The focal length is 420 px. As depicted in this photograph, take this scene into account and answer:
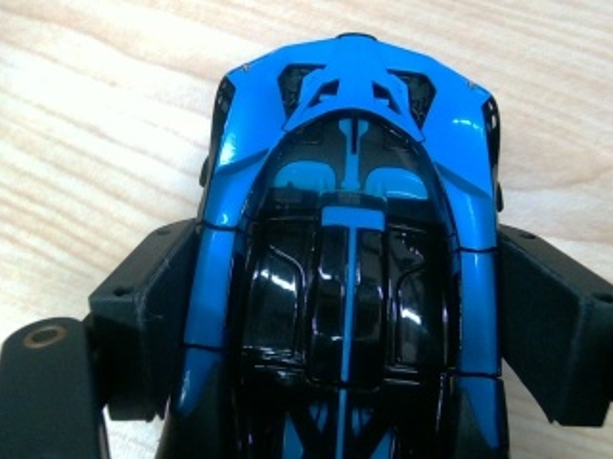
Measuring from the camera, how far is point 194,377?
7.3 cm

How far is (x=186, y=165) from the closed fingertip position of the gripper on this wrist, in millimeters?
48

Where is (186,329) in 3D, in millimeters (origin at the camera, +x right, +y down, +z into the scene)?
(-22, 19, 77)

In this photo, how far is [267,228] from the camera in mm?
83

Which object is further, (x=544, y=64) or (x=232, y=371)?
(x=544, y=64)

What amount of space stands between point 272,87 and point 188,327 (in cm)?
5.2

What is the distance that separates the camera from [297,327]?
7.7cm

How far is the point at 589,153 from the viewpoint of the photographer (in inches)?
4.84

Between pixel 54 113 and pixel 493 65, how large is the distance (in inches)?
5.36

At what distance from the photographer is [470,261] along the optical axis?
3.10 inches

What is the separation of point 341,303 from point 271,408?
0.02 m

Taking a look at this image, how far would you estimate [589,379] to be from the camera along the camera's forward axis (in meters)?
0.07

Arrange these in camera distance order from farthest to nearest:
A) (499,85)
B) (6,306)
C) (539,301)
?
(499,85) → (6,306) → (539,301)

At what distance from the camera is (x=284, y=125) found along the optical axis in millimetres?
86

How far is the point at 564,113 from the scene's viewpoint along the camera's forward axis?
12.7 centimetres

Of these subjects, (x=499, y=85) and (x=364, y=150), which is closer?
(x=364, y=150)

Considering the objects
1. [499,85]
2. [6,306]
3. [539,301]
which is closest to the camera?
[539,301]

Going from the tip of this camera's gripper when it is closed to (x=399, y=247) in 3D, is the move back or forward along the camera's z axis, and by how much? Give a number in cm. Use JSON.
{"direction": "back", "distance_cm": 3.2}

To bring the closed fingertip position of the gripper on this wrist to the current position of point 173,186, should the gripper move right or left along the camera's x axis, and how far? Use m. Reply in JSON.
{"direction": "left", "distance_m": 0.044}

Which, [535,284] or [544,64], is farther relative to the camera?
[544,64]

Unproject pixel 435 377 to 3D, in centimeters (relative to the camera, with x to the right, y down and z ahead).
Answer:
(2.3, 2.7, 7.5)

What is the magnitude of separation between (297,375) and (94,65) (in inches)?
4.53

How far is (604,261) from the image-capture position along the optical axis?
0.375 ft

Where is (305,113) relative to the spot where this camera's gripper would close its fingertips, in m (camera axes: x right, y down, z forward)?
(-0.006, -0.030, -0.027)

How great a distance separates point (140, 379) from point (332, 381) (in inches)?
1.28

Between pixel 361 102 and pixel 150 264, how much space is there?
0.171 feet

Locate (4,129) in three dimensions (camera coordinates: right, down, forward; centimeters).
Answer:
(-9.1, -3.0, 12.2)
